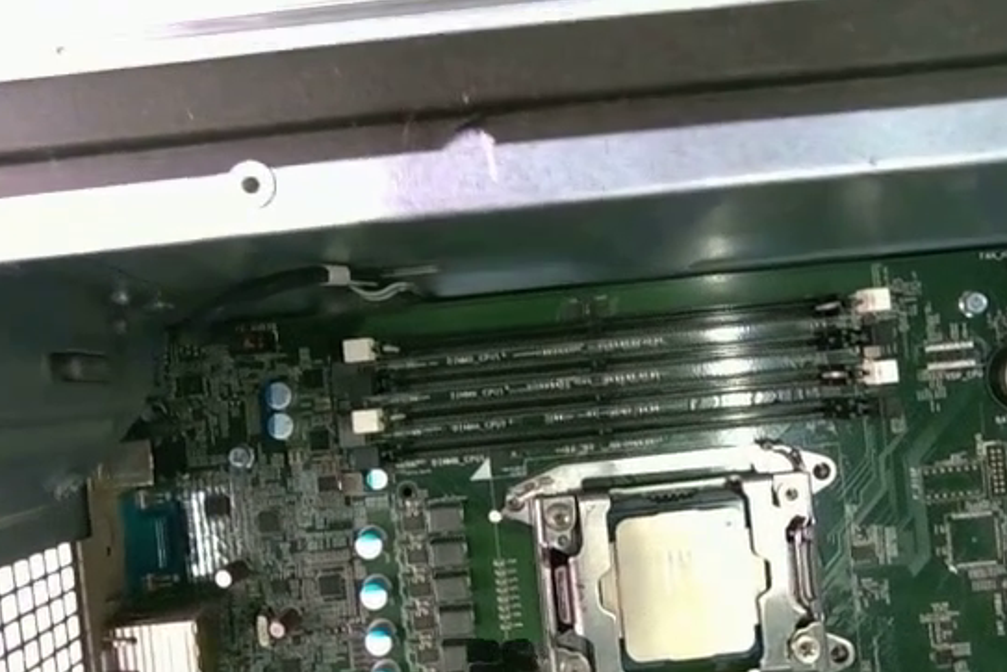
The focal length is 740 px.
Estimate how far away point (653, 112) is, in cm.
7.5
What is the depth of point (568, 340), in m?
0.222
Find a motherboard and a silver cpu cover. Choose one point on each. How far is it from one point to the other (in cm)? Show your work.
Motherboard: at (744, 491), depth ≈ 21.6 cm
Silver cpu cover: at (679, 561), depth ≈ 21.4 cm
Difference in the image plane ≈ 2.8 cm
Depth difference = 21.6 − 21.4 = 0.2 cm
Distance = √(difference in the image plane² + depth difference²) = √(2.8² + 0.2²) = 2.8 cm
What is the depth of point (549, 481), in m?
0.222
